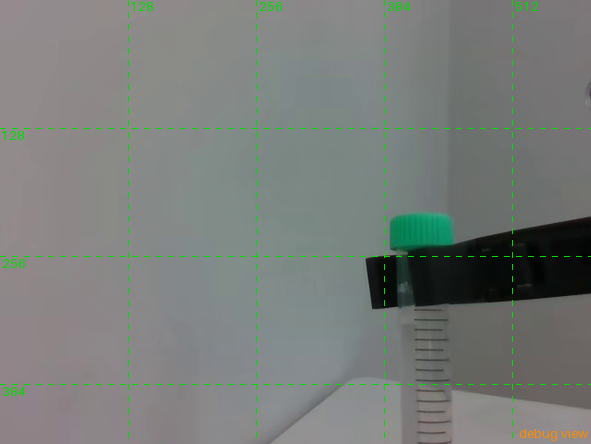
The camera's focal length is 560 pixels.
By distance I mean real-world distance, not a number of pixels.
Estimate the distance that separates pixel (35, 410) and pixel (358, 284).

36.3 cm

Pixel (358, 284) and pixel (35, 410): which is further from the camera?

Pixel (358, 284)

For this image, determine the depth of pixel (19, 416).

28.2 cm

